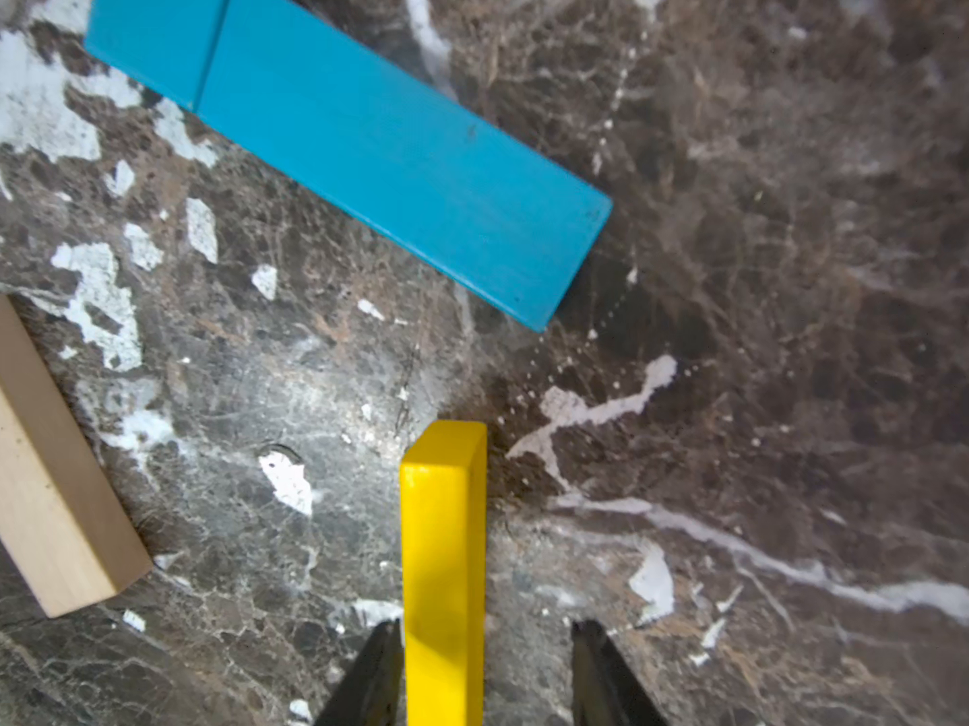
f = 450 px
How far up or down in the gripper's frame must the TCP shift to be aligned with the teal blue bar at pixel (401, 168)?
up by 8.4 cm
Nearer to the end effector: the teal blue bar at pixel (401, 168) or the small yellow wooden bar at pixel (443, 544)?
the small yellow wooden bar
